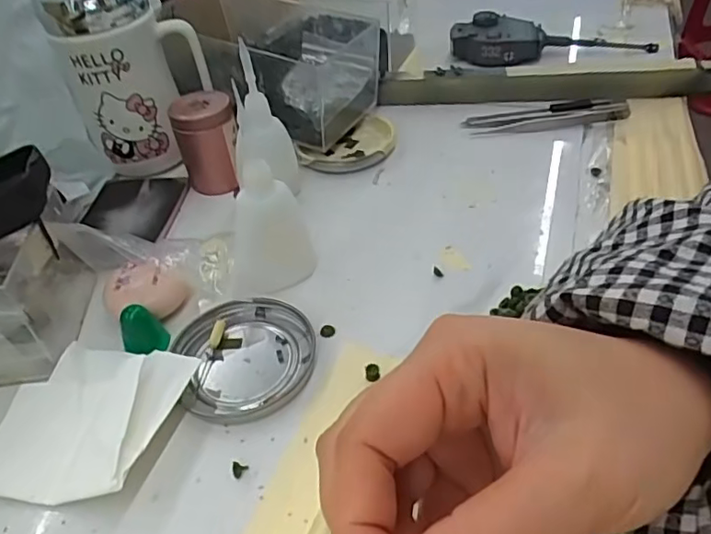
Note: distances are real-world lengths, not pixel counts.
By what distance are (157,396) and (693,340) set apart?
0.23 m

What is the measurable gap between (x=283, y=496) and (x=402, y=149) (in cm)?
29.1

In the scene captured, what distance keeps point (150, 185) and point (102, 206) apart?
0.04 meters

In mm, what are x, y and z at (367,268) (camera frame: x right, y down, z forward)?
(7, 1, 365)

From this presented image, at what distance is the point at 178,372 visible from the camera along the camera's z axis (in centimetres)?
30.3

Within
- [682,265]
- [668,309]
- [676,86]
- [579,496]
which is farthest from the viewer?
[676,86]

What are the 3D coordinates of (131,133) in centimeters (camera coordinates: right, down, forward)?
(-16.9, -10.1, 44.2)

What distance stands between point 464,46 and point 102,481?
1.606ft

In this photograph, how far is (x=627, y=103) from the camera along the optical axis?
483mm

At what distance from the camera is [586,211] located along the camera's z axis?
39.1cm

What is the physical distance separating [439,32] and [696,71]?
10.51 inches

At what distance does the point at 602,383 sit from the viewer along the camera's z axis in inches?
6.23

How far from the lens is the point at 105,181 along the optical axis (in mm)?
463

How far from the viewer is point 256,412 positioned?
29.5 centimetres

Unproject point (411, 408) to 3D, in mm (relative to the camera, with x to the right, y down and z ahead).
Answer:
(15, 37, 154)

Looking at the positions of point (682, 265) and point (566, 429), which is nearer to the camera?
point (566, 429)

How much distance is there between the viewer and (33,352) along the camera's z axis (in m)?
0.31

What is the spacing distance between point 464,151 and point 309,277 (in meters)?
0.18

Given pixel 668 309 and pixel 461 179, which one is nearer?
pixel 668 309

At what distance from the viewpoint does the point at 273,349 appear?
0.32 metres

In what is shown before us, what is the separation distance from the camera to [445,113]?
1.664ft

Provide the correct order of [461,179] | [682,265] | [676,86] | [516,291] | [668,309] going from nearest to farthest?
1. [668,309]
2. [682,265]
3. [516,291]
4. [461,179]
5. [676,86]

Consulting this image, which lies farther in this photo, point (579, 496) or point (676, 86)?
point (676, 86)
